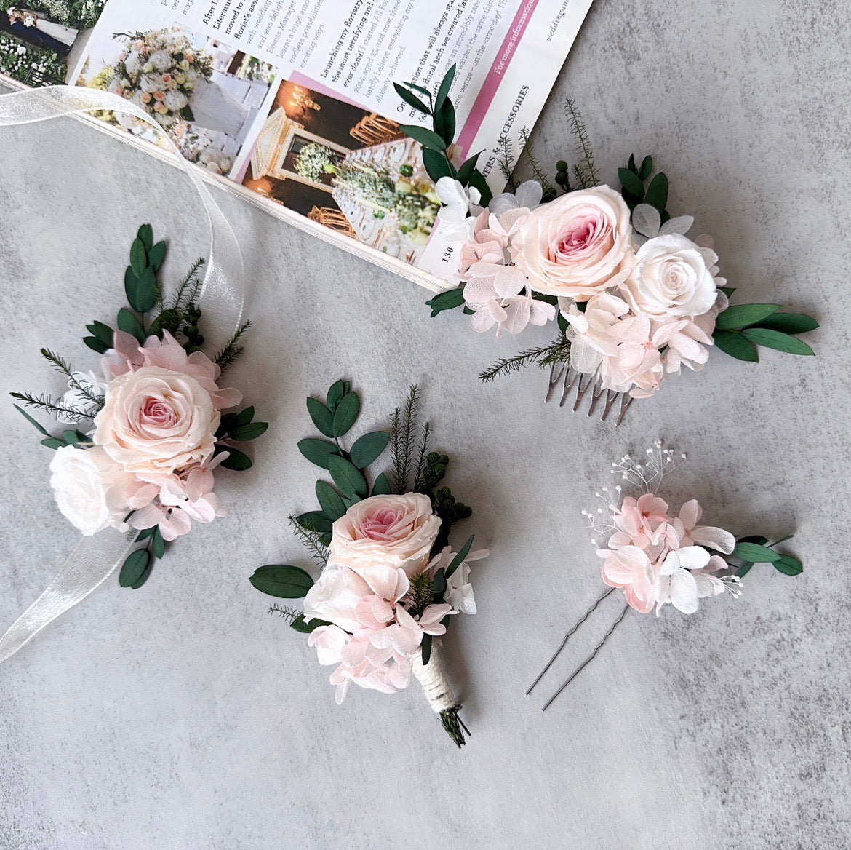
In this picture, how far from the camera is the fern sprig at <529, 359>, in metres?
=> 0.422 m from the camera.
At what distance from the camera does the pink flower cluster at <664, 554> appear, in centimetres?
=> 39.1 cm from the camera.
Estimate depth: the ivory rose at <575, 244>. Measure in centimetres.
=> That's 35.5 cm.
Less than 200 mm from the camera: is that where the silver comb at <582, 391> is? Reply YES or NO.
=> NO
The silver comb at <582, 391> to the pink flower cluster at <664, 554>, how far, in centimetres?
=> About 8.1 cm.
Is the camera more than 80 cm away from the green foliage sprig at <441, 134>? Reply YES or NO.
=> NO
